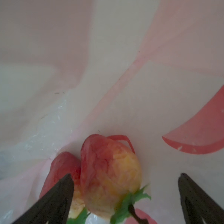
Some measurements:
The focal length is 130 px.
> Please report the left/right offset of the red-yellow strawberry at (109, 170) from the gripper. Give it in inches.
left by 0.4 inches
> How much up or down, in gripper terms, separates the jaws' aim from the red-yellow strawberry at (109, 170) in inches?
up by 0.3 inches
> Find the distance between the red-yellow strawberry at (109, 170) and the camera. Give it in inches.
3.7 inches
